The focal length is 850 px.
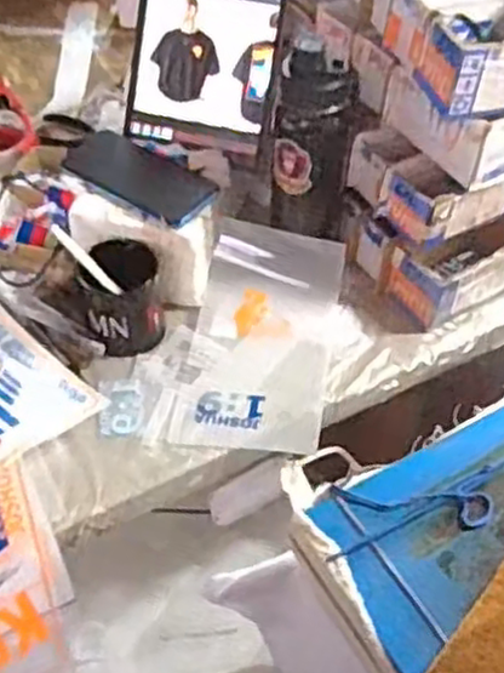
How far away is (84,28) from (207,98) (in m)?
0.586

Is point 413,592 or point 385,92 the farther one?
point 385,92

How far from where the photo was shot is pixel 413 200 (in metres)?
0.909

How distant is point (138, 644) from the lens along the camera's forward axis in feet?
3.399

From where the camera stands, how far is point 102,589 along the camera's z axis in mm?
1081

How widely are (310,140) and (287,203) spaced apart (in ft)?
0.289

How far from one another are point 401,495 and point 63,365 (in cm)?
44.1

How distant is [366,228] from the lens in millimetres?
987

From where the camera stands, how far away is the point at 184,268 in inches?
37.27

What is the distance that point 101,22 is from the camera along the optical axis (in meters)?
1.487

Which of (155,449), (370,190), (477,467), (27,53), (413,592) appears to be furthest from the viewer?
(27,53)

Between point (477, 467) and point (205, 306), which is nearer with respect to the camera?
point (477, 467)

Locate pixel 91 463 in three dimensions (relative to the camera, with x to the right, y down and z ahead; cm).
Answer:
(-15.6, 12.5, 84.8)

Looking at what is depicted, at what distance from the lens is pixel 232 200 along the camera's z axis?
3.597ft

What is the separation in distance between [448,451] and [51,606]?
0.414 m

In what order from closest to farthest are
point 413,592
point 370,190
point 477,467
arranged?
point 413,592, point 477,467, point 370,190

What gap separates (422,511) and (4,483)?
1.242ft

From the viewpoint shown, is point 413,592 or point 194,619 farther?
point 194,619

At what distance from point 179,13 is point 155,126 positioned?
0.127 metres

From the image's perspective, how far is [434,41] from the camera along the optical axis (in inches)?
31.14

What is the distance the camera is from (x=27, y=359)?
887mm

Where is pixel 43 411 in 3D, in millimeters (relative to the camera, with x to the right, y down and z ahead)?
(-203, 74, 853)

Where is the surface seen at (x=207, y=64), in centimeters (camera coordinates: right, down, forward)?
(-4.8, -30.7, 99.3)
